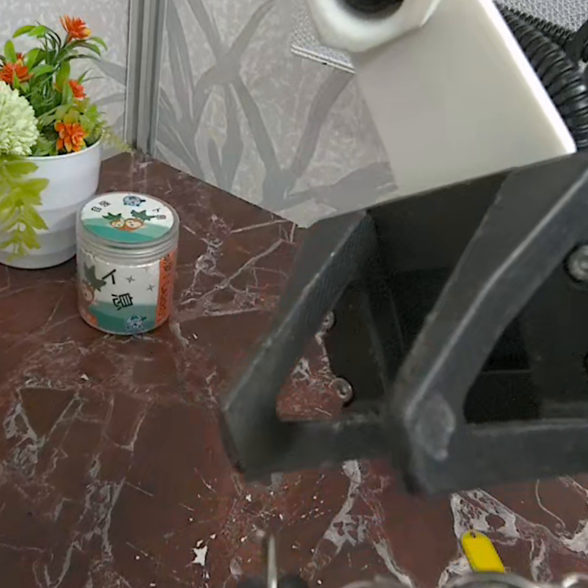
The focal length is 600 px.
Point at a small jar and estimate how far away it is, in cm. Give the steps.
Pixel: (129, 227)
Opposite edges: (77, 261), (174, 264)
Size in pixels = sqrt((174 - 77)^2 + (264 - 261)^2) = 97 px
Actual size: about 7.8 cm
Depth = focal length * actual size / size in pixels = 600 * 7.8 / 97 = 48.2 cm
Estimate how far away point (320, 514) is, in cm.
41.2
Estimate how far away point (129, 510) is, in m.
0.39
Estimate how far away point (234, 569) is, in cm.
37.0
